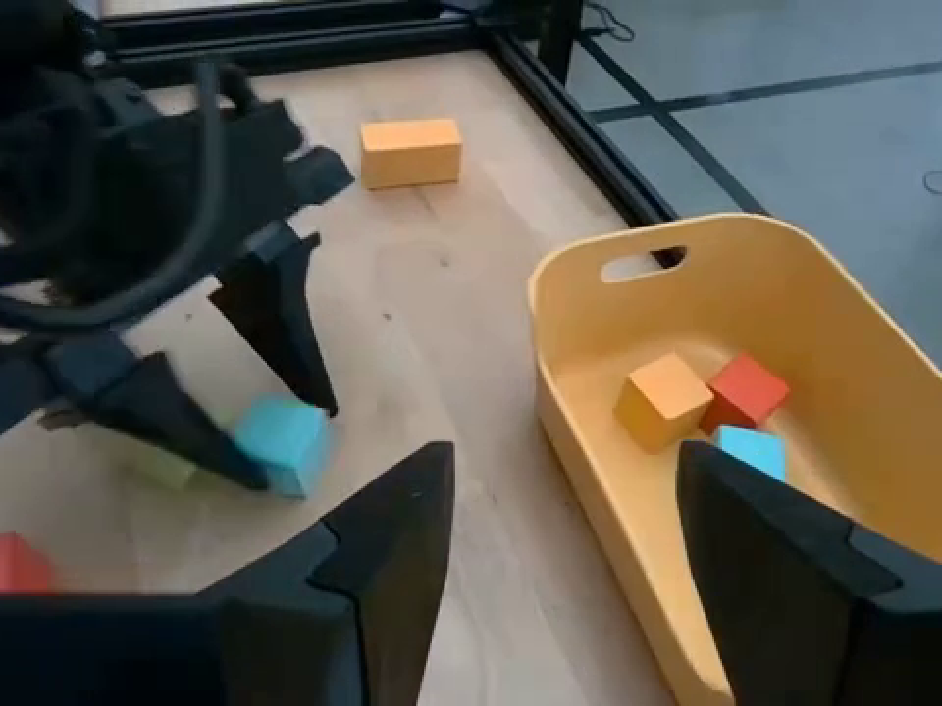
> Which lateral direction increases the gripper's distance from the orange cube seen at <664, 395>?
left
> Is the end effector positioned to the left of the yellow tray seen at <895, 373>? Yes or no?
yes
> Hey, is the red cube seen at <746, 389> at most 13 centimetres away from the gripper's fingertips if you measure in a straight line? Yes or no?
no
